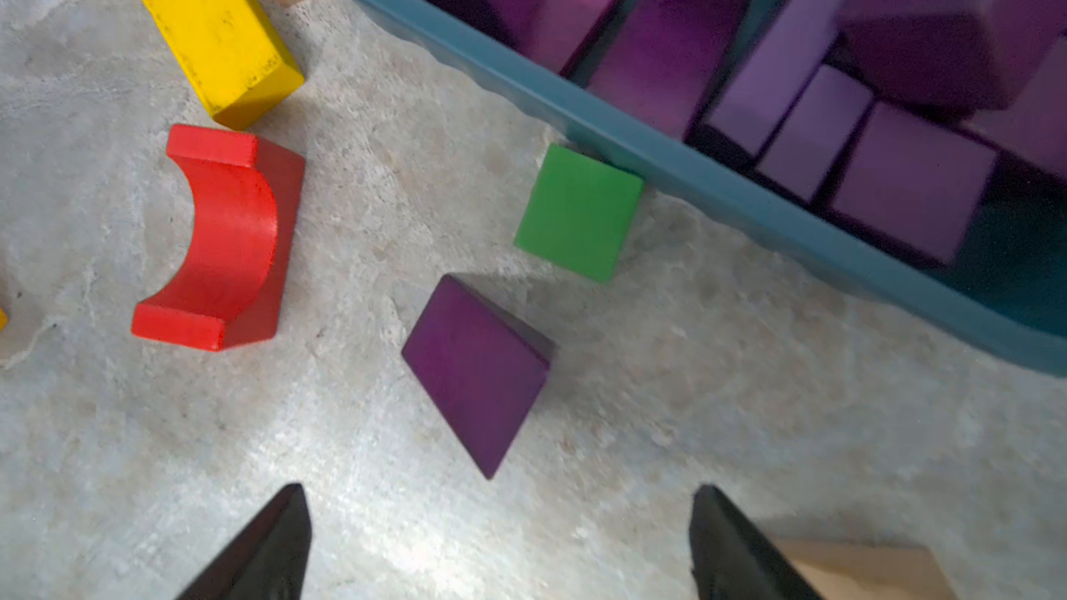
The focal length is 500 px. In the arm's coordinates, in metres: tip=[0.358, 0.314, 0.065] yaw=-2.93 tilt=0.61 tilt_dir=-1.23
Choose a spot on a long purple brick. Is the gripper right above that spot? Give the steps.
Long purple brick: pixel (732, 133)
Spot straight below the gripper: (529, 438)
Error right in the picture ≈ 0.050 m
Error up in the picture ≈ 0.075 m
Picture right, in the arm's axes = (cos(yaw), sin(yaw)) = (cos(-2.93), sin(-2.93)) = (-0.978, -0.210)
Picture up, in the arm's axes = (-sin(yaw), cos(yaw)) = (0.210, -0.978)
Move = error right * picture right + error up * picture up = 0.050 * (-0.978, -0.210) + 0.075 * (0.210, -0.978) = (-0.033, -0.084) m
Target = tip + move = (0.358, 0.314) + (-0.033, -0.084) = (0.325, 0.230) m
Length of the move = sqrt((-0.033)^2 + (-0.084)^2) = 0.090 m
Lined up (within 0.02 m)? 0.090 >= 0.02, so no
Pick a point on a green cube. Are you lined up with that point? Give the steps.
Green cube: pixel (579, 213)
Spot straight below the gripper: (529, 438)
Error right in the picture ≈ 0.014 m
Error up in the picture ≈ 0.059 m
Picture right, in the arm's axes = (cos(yaw), sin(yaw)) = (cos(-2.93), sin(-2.93)) = (-0.978, -0.210)
Picture up, in the arm's axes = (-sin(yaw), cos(yaw)) = (0.210, -0.978)
Move = error right * picture right + error up * picture up = 0.014 * (-0.978, -0.210) + 0.059 * (0.210, -0.978) = (-0.001, -0.061) m
Target = tip + move = (0.358, 0.314) + (-0.001, -0.061) = (0.357, 0.253) m
Length of the move = sqrt((-0.001)^2 + (-0.061)^2) = 0.061 m
Lined up (within 0.02 m)? 0.061 >= 0.02, so no
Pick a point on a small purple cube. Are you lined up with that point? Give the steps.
Small purple cube: pixel (955, 15)
Spot straight below the gripper: (529, 438)
Error right in the picture ≈ 0.086 m
Error up in the picture ≈ 0.089 m
Picture right, in the arm's axes = (cos(yaw), sin(yaw)) = (cos(-2.93), sin(-2.93)) = (-0.978, -0.210)
Picture up, in the arm's axes = (-sin(yaw), cos(yaw)) = (0.210, -0.978)
Move = error right * picture right + error up * picture up = 0.086 * (-0.978, -0.210) + 0.089 * (0.210, -0.978) = (-0.065, -0.105) m
Target = tip + move = (0.358, 0.314) + (-0.065, -0.105) = (0.293, 0.209) m
Length of the move = sqrt((-0.065)^2 + (-0.105)^2) = 0.123 m
Lined up (within 0.02 m)? 0.123 >= 0.02, so no
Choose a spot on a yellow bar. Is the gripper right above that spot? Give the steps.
Yellow bar: pixel (239, 65)
Spot straight below the gripper: (529, 438)
Error right in the picture ≈ -0.086 m
Error up in the picture ≈ 0.100 m
Picture right, in the arm's axes = (cos(yaw), sin(yaw)) = (cos(-2.93), sin(-2.93)) = (-0.978, -0.210)
Picture up, in the arm's axes = (-sin(yaw), cos(yaw)) = (0.210, -0.978)
Move = error right * picture right + error up * picture up = -0.086 * (-0.978, -0.210) + 0.100 * (0.210, -0.978) = (0.105, -0.080) m
Target = tip + move = (0.358, 0.314) + (0.105, -0.080) = (0.463, 0.234) m
Length of the move = sqrt(0.105^2 + (-0.080)^2) = 0.132 m
Lined up (within 0.02 m)? 0.132 >= 0.02, so no
